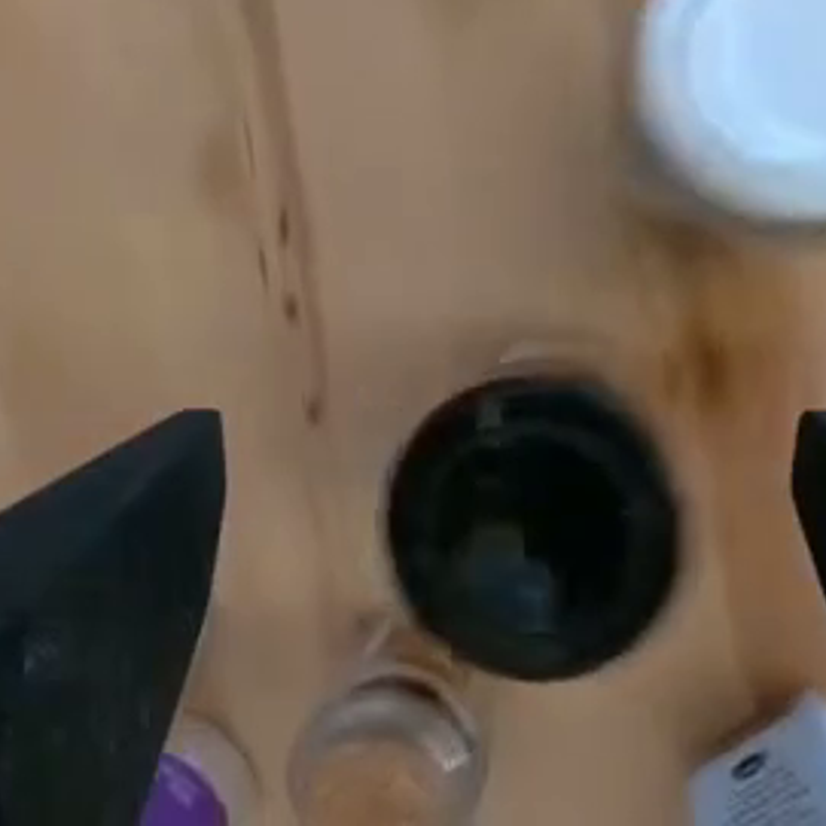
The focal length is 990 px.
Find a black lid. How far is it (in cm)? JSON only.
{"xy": [534, 519], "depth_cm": 13.7}
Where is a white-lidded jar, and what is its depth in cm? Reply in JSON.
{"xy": [824, 65], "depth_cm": 12.5}
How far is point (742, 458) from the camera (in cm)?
23.3
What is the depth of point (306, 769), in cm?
19.6
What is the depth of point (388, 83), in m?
0.244
